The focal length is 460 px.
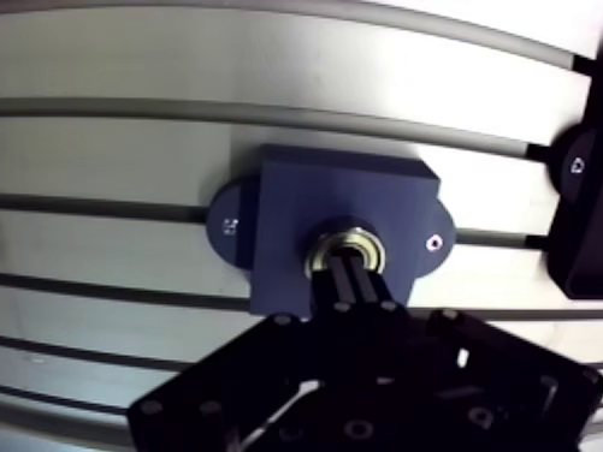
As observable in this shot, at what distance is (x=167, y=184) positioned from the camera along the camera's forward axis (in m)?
0.205

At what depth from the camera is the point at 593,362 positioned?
29.5 centimetres

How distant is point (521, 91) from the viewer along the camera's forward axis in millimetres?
196

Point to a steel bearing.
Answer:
(350, 249)

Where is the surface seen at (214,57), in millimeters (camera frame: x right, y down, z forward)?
(-35, -71, 181)

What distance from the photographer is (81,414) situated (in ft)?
0.904

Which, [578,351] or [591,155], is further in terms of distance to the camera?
[578,351]

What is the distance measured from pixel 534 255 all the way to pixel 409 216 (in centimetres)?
10.0

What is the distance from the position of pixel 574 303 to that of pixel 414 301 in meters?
0.119

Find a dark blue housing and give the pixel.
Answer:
(344, 198)

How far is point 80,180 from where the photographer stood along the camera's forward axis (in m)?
0.200

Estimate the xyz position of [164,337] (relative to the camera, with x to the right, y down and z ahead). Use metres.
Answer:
(-0.076, 0.062, 0.245)

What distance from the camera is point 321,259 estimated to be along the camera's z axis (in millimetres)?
188

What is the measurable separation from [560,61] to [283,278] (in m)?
0.177

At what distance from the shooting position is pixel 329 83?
190 mm

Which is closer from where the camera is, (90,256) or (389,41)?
(389,41)

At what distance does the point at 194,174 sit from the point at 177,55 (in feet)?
0.179

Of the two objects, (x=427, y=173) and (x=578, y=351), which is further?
(x=578, y=351)

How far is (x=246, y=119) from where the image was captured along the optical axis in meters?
0.200
